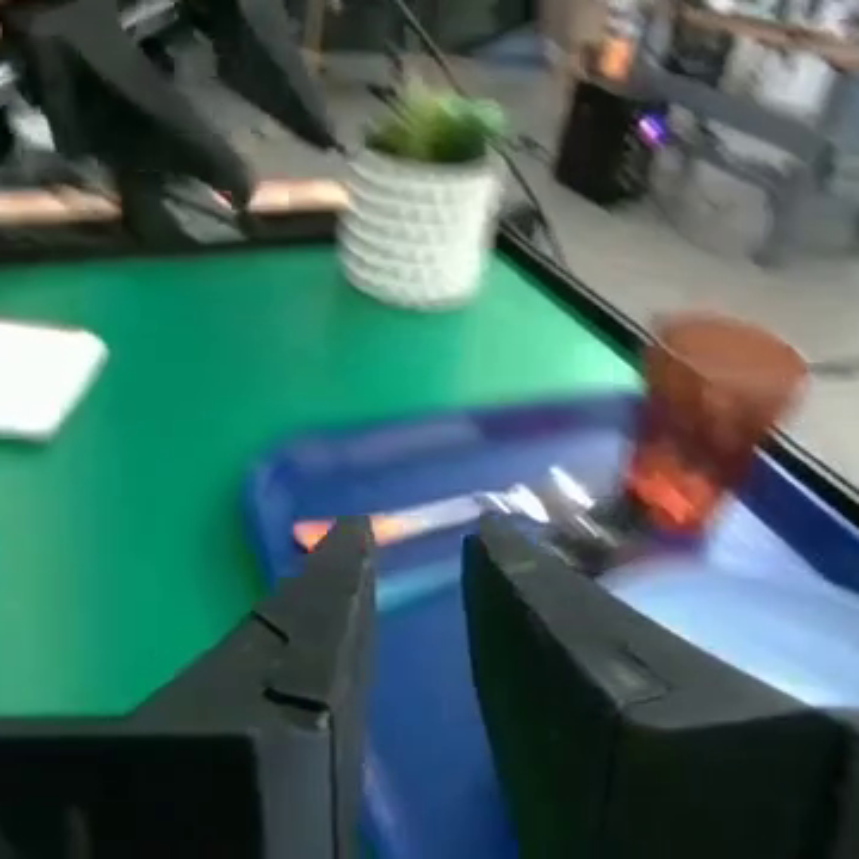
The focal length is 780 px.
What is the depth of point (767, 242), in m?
3.185
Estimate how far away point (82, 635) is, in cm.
37.3
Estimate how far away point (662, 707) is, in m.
0.059
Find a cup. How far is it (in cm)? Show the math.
Position in the image: (724, 371)
Edge pixels: (656, 531), (744, 322)
Apparent size = √((744 − 656)² + (531 − 322)²) = 227 px
Physical size ≈ 13.9 cm
Depth = focal length × physical size / apparent size = 780 × 13.9 / 227 = 47.8 cm
